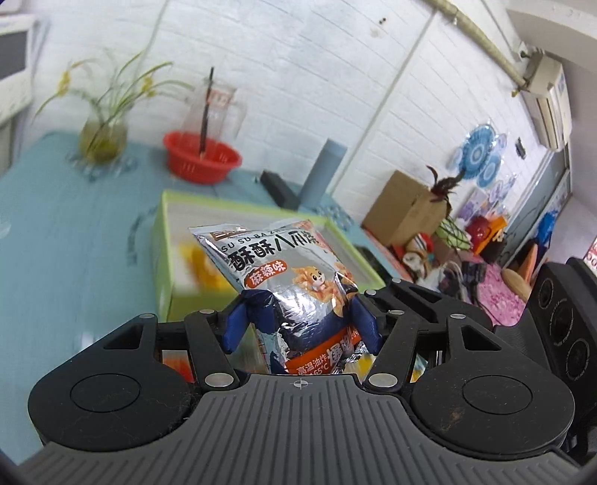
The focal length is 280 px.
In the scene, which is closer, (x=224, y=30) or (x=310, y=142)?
(x=224, y=30)

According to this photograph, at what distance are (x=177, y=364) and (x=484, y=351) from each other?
0.782 feet

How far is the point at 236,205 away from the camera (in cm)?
37.0

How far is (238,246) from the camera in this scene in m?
0.142

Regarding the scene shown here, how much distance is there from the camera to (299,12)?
1.699 feet

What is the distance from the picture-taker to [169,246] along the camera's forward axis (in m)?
0.239

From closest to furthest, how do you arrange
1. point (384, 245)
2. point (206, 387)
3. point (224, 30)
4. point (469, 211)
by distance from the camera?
point (206, 387) → point (224, 30) → point (384, 245) → point (469, 211)

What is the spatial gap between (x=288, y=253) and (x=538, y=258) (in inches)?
132.69

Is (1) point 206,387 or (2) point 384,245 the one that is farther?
(2) point 384,245

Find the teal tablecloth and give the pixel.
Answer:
[56,231]

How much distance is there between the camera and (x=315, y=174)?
696mm

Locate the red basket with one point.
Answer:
(201, 160)

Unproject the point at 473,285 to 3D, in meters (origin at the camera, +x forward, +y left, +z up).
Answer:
(0.973, -0.690, -0.209)

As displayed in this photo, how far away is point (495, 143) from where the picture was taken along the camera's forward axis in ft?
3.771

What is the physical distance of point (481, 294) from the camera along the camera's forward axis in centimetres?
114.1

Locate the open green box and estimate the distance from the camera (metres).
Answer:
[163,238], 0.256 metres

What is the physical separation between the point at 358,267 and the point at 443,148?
875 mm

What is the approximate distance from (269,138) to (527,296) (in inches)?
78.83

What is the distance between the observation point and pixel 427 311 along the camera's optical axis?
165mm

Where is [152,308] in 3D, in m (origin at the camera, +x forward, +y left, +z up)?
(0.274, 0.171, -0.084)
